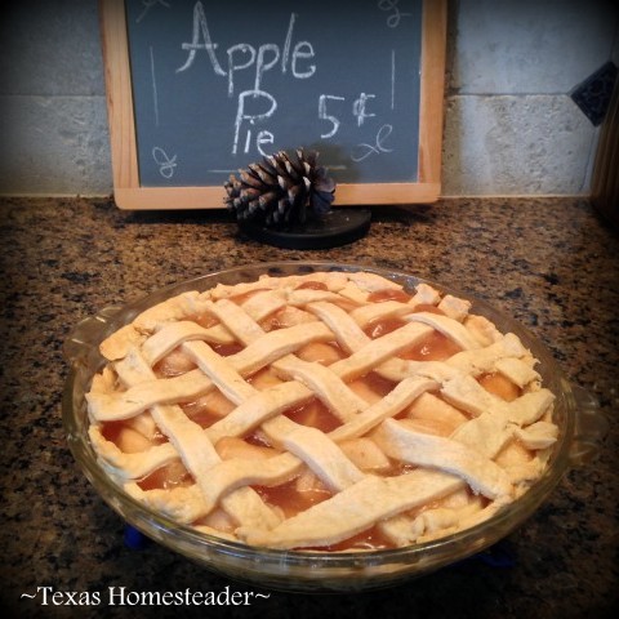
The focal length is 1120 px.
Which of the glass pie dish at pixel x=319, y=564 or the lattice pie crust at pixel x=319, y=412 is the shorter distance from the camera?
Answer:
the glass pie dish
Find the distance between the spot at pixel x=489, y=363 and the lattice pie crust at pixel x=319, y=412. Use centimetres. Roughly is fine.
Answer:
10cm
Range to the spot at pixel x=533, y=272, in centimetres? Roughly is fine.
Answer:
82cm
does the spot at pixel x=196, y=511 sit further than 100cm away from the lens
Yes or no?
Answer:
no
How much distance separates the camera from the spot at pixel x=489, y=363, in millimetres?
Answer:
605mm
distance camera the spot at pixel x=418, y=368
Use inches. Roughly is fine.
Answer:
23in
